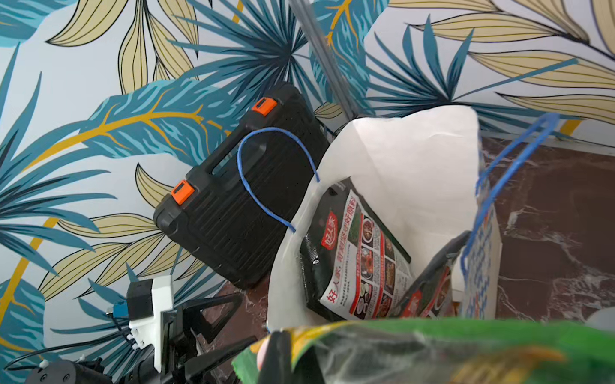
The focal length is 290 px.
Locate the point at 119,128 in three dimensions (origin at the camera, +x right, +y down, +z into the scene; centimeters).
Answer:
(-37.3, -11.9, 54.8)

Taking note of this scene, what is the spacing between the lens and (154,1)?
524 mm

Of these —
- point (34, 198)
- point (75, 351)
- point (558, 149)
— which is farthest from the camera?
point (75, 351)

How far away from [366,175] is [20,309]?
0.692 metres

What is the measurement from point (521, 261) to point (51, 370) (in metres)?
0.615

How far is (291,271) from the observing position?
341 millimetres

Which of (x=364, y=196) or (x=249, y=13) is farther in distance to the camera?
(x=249, y=13)

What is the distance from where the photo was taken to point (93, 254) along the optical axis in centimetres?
58.4

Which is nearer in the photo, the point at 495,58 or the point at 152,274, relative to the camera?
the point at 495,58

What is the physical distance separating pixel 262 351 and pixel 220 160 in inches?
19.53

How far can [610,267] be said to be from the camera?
0.416 meters

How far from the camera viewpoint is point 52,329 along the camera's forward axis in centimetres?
57.9

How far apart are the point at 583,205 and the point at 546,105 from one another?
6.90 inches

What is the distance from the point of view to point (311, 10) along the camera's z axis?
28.44 inches

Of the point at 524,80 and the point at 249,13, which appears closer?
the point at 524,80

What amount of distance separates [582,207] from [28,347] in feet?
3.364

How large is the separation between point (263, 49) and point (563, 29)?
0.560 meters

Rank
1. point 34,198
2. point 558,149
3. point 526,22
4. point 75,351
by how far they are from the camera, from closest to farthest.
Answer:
point 526,22 < point 34,198 < point 558,149 < point 75,351

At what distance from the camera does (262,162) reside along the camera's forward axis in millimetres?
577

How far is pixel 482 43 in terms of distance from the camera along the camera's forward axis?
0.526m

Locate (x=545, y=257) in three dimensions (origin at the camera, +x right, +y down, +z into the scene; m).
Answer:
(0.354, 0.091, 0.455)

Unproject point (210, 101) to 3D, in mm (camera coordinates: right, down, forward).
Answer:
(-226, -195, 648)

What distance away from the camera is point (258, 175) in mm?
582
